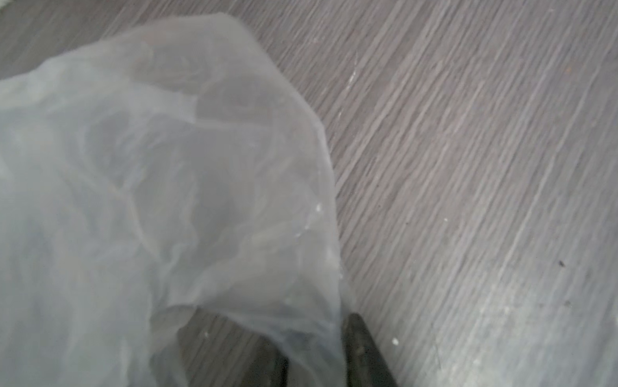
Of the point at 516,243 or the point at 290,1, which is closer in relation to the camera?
the point at 516,243

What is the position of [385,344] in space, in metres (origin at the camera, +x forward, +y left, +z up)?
(0.094, -0.027, -0.049)

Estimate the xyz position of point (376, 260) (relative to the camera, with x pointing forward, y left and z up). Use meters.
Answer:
(0.099, -0.025, -0.023)

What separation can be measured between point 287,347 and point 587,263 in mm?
108

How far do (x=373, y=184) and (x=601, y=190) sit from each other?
0.080 meters

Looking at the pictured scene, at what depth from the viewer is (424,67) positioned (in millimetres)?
109

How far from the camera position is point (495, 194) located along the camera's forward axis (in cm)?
9.8

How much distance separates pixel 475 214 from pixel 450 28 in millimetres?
75

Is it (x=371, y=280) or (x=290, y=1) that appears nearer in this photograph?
(x=371, y=280)

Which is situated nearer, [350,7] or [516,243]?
[516,243]

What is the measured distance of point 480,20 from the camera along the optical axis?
4.33 inches

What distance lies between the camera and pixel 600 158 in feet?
0.314

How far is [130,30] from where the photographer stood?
5.05 inches

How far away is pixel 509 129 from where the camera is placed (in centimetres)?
10.1

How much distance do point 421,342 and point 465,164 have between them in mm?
63

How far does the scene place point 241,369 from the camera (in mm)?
101

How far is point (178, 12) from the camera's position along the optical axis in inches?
5.06

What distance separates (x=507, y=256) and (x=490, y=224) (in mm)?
12

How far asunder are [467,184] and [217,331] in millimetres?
109

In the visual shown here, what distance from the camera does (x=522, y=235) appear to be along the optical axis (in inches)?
3.73

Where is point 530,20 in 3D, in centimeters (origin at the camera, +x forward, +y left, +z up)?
(10.7, -9.3, 6.8)
